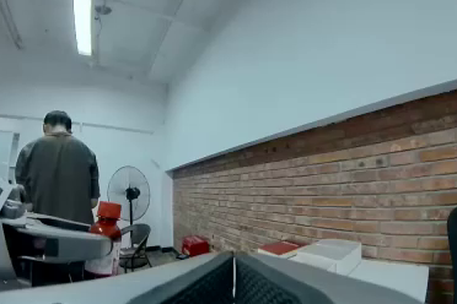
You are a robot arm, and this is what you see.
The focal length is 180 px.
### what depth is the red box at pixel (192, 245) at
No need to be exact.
1757 mm

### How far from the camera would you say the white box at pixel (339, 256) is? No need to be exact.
602 mm

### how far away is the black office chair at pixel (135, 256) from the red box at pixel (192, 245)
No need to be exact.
650 mm

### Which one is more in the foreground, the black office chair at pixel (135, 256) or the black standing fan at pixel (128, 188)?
the black office chair

